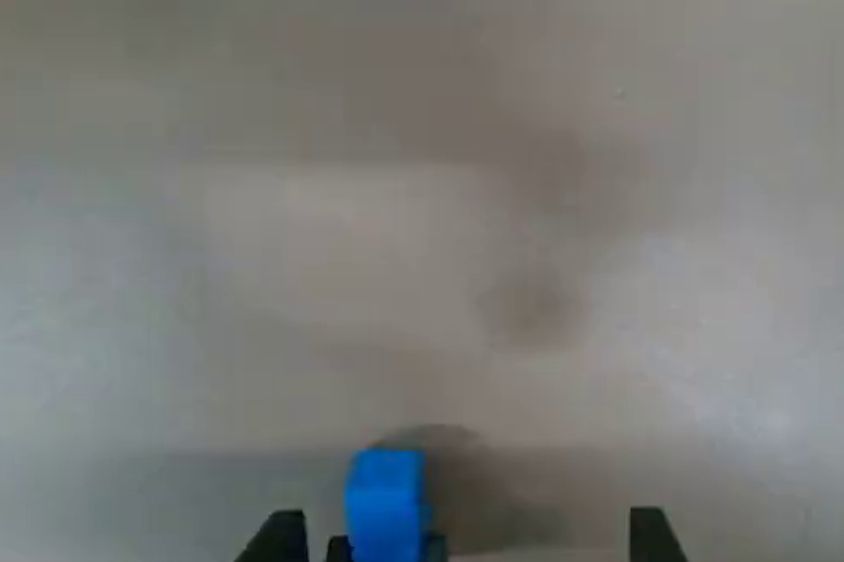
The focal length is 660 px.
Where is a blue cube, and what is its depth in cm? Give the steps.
Pixel: (383, 491)
Edges: (347, 521), (426, 521)
Apparent size = 426 − 347 = 79 px
Physical size ≈ 2.0 cm
Distance from the camera = focal length × physical size ÷ apparent size = 660 × 2.0 ÷ 79 = 16.7 cm
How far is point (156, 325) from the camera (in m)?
0.184
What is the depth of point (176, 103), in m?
0.163
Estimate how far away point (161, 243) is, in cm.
17.6
